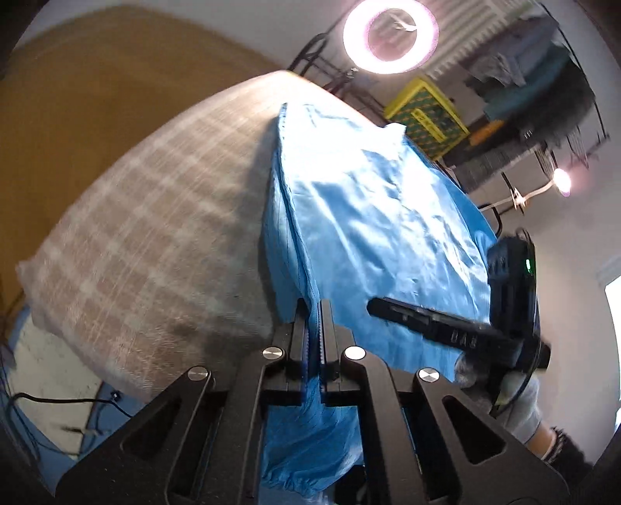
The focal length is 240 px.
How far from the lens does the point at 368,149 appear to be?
38.1cm

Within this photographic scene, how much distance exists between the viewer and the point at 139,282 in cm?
13.2

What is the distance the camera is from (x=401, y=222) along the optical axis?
0.321 meters

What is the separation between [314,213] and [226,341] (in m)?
0.146

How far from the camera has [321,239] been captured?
0.226 meters

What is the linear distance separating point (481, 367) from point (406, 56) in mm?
706

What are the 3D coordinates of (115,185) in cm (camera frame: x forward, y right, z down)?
(14.8, -16.4, -5.3)

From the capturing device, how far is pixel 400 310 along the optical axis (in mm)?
145

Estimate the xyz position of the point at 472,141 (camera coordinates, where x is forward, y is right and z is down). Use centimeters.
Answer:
(85.8, 76.4, -49.9)

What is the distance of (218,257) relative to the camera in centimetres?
17.5

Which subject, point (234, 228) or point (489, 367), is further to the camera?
point (234, 228)

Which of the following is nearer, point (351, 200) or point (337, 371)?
point (337, 371)

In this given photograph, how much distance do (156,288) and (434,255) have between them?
36.3cm

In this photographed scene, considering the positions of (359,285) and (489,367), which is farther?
(359,285)

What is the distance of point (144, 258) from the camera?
0.463 feet

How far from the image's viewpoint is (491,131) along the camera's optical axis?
30.33 inches

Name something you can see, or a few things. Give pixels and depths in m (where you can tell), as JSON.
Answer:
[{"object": "blue garment", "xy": [372, 217], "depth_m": 0.286}, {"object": "pale glove", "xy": [520, 404]}, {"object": "yellow crate", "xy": [427, 116], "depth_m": 0.824}, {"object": "bright ring lamp", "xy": [390, 35]}, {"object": "checked beige cover", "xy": [147, 232], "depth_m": 0.150}]

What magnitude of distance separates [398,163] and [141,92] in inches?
32.40
